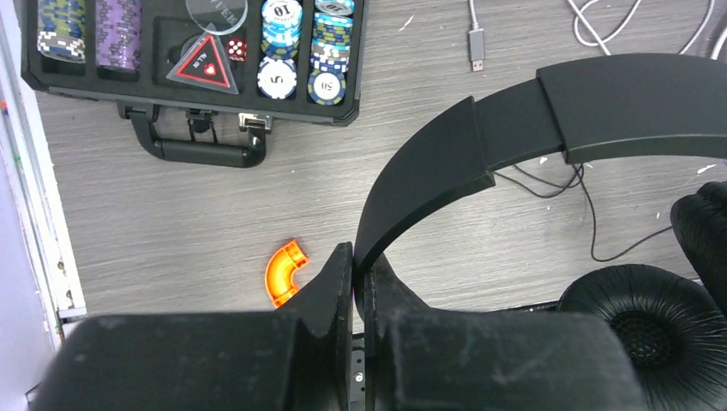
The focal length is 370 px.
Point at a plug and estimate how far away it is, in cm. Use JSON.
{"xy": [476, 33], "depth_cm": 43.7}
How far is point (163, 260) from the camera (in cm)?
44.5
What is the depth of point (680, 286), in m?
0.155
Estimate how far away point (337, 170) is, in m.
0.451
